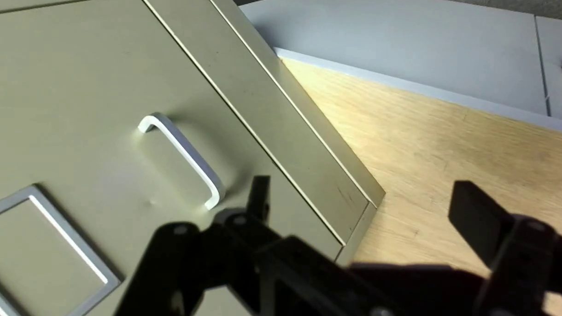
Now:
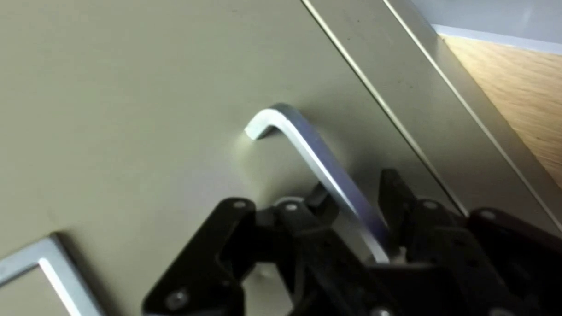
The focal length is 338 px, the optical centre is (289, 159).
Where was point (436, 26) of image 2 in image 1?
[278, 50]
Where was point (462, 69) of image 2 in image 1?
[295, 80]
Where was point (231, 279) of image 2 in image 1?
on the gripper
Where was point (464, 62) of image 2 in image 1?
[296, 75]
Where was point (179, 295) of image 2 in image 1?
on the gripper
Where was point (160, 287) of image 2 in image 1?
on the gripper
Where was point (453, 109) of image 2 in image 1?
[285, 107]
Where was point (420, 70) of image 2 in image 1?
[262, 83]
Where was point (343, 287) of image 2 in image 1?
on the gripper
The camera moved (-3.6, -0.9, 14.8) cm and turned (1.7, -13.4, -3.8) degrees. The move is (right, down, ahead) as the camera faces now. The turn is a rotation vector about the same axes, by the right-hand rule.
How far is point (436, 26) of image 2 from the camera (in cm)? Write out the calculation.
In image 1: (278, 50)
Lens distortion: small
With the camera's turn undone = (278, 50) rotated by (-1.7, 13.4, 3.8) degrees = (365, 61)
Disparity in x = 365 - 436 = -71 px
Pixels from centre = 365 - 289 = 76 px
Depth = (focal length * move right - pixels from centre * move ahead) / disparity = (338 * (-3.6) - 76 * 14.8) / (-71) = (-1216.8 - 1124.8) / (-71) = -2341.6 / (-71) = 33.0 cm
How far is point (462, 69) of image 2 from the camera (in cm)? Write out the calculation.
In image 1: (295, 80)
Lens distortion: small
With the camera's turn undone = (295, 80) rotated by (-1.7, 13.4, 3.8) degrees = (381, 91)
Disparity in x = 381 - 462 = -81 px
Pixels from centre = 381 - 289 = 92 px
Depth = (focal length * move right - pixels from centre * move ahead) / disparity = (338 * (-3.6) - 92 * 14.8) / (-81) = (-1216.8 - 1361.6) / (-81) = -2578.4 / (-81) = 31.8 cm
